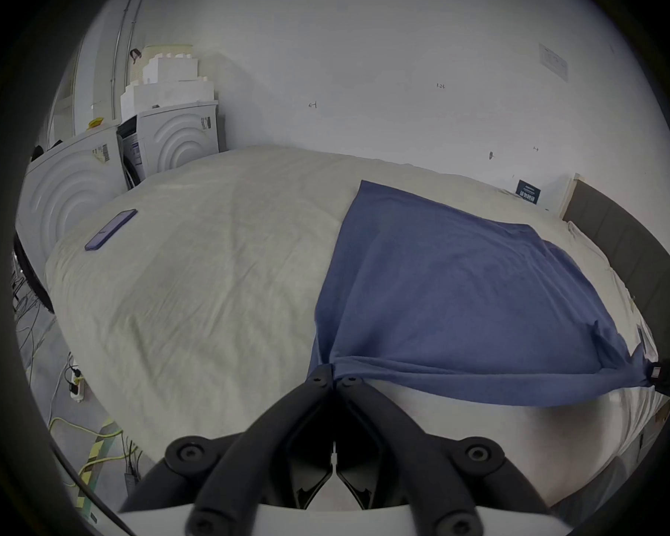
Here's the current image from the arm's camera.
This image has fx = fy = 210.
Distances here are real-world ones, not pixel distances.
The vector from point (292, 90) to point (262, 118) has a length of 25.6 cm.
In the depth comparison of point (165, 328) and point (262, 118), the closer one is point (165, 328).
Looking at point (292, 90) and point (218, 152), the camera sits closer to point (292, 90).
Seen from the camera, point (366, 101) lies at a depth of 84.5 cm.
The z-distance from the camera to point (279, 325) is 18.7 cm.
distance from point (366, 101) to point (165, 328) is roughly 118.1 cm
In camera coordinates, point (373, 305) has a depth of 20.9 cm.
